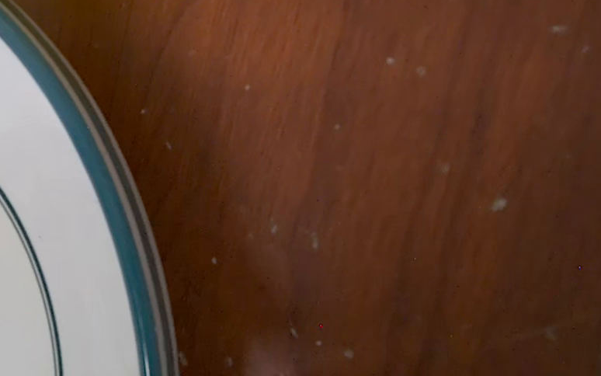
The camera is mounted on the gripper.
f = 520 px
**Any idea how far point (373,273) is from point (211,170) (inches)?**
Just about 1.5 inches.

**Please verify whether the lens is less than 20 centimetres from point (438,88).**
Yes.

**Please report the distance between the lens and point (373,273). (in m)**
It's about 0.115 metres away.

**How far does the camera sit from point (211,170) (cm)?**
Depth: 11.9 centimetres.

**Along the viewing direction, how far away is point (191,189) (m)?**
It's roughly 0.120 metres from the lens.

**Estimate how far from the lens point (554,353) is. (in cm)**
It's about 11.2 centimetres away.

